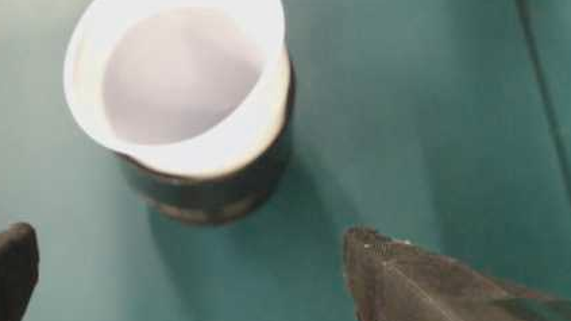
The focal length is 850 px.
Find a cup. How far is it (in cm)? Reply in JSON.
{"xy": [180, 82], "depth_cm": 32.0}
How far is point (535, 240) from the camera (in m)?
0.337
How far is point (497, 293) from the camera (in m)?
0.085
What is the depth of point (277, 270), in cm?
34.1
